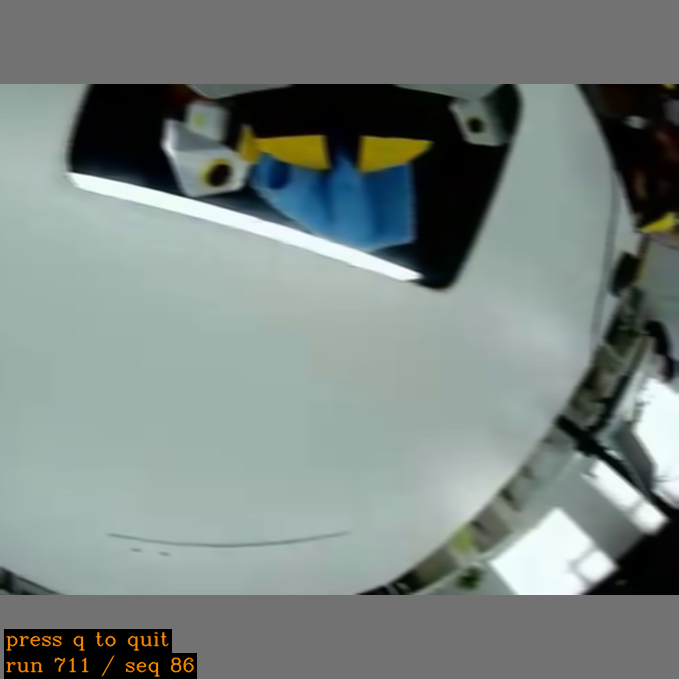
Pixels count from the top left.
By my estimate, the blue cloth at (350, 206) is 10.9 cm from the camera.
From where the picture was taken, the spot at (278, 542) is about 29.7 cm away.
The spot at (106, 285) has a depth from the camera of 11.1 cm.
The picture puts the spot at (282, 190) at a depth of 9.7 cm.
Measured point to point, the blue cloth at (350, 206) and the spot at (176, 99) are 8.8 cm apart.
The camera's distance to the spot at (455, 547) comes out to 280.8 cm.
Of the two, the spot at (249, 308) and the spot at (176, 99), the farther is the spot at (249, 308).
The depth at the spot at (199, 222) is 11.6 cm.
